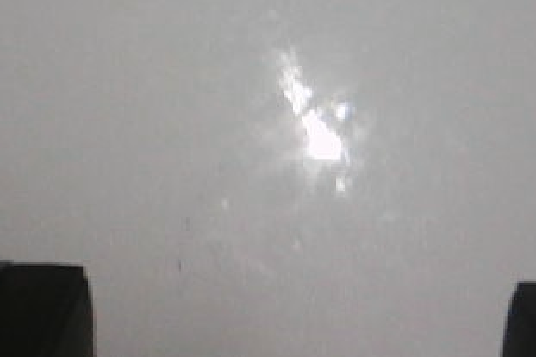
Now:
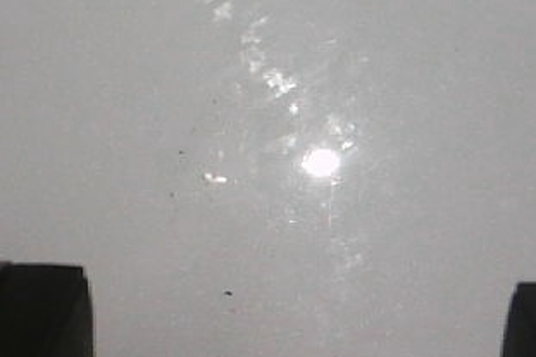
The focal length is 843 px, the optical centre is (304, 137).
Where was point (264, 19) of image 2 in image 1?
[274, 17]
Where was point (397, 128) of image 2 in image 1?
[406, 133]
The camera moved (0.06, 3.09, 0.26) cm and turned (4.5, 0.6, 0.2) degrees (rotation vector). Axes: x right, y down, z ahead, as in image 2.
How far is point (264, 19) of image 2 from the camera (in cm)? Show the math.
Same point in image 1: (274, 17)
Lens distortion: small
With the camera's turn undone = (274, 17) rotated by (-4.5, -0.6, -0.2) degrees = (265, 84)
Disparity in y = 84 - 19 = 65 px
Pixels from centre = 84 - 137 = -53 px
Depth = (focal length · move down - pixels from centre · move ahead) / disparity = (843 · 3.09 - (-53) · 0.26) / 65 = (2604.87 - (-13.78)) / 65 = 2618.65 / 65 = 40.3 cm
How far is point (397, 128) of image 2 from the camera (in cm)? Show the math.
Same point in image 1: (406, 133)
Lens distortion: small
With the camera's turn undone = (406, 133) rotated by (-4.5, -0.6, -0.2) degrees = (397, 199)
Disparity in y = 199 - 128 = 71 px
Pixels from centre = 199 - 137 = 62 px
Depth = (focal length · move down - pixels from centre · move ahead) / disparity = (843 · 3.09 - 62 · 0.26) / 71 = (2604.87 - 16.12) / 71 = 2588.75 / 71 = 36.5 cm
